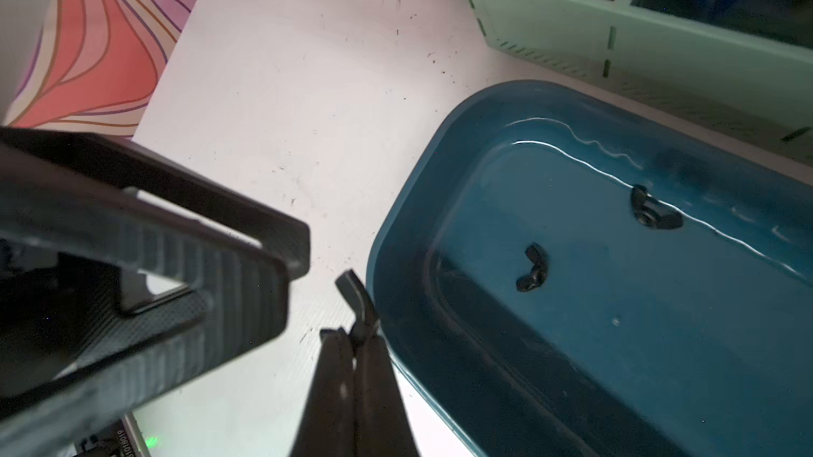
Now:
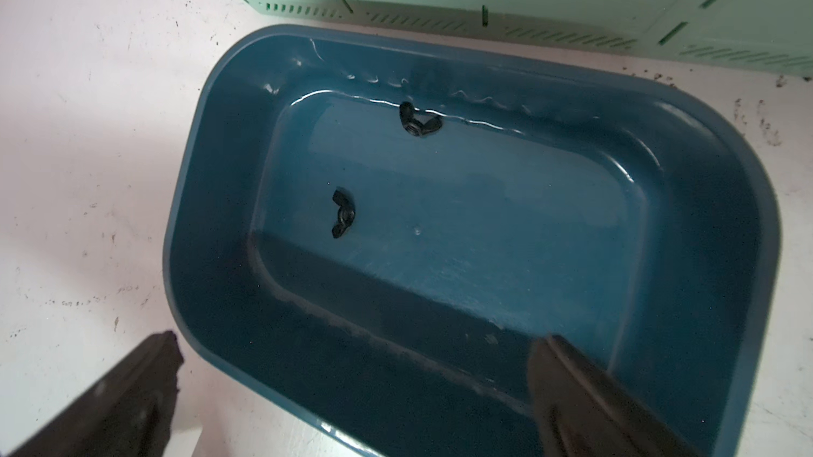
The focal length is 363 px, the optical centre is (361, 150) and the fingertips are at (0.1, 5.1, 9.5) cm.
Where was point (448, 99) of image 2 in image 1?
[701, 202]
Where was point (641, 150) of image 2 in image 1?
out of view
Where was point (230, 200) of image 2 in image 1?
[428, 217]
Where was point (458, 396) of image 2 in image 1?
out of view
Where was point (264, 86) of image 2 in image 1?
[493, 125]
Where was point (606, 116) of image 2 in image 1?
out of view
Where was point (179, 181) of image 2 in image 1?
[402, 194]
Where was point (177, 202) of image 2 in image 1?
[396, 211]
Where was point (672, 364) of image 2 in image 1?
out of view
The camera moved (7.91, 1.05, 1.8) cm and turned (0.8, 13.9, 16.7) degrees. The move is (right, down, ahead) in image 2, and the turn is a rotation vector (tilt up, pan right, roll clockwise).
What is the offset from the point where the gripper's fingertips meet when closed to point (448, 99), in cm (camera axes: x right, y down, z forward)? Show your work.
In image 1: (701, 202)
Lens distortion: small
With the camera's turn undone = (701, 202) rotated by (-0.8, -13.9, -16.7) degrees = (566, 126)
Disparity in x = 566 − 448 = 118 px
Pixels from centre = 566 − 361 = 205 px
Depth = (focal length × move right − pixels from centre × move ahead) ÷ disparity = (363 × 7.91 − 205 × 1.8) ÷ 118 = (2871.33 − 369) ÷ 118 = 2502.33 ÷ 118 = 21.2 cm
Right of the camera ≈ 5.1 cm
Down from the camera ≈ -2.8 cm
Offset = (right, down, depth) − fingertips = (5.1, -2.8, 21.2) − (0.1, 5.1, 9.5) = (5.0, -7.9, 11.7) cm
Would the fingertips close on that exact spot? no
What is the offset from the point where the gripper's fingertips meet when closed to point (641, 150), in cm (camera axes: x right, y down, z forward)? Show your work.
In image 1: out of view, so can't triangulate
Estimated depth ≈ 17.0 cm
Right of the camera = (x − centre x) × depth ÷ focal length = (641 − 361) × 17.0 ÷ 363 = 13.1 cm
Down from the camera = (y − centre y) × depth ÷ focal length = (150 − 150) × 17.0 ÷ 363 = 0.0 cm
Offset = (right, down, depth) − fingertips = (13.1, 0.0, 17.0) − (0.1, 5.1, 9.5) = (13.0, -5.1, 7.5) cm
Would the fingertips close on that exact spot? no
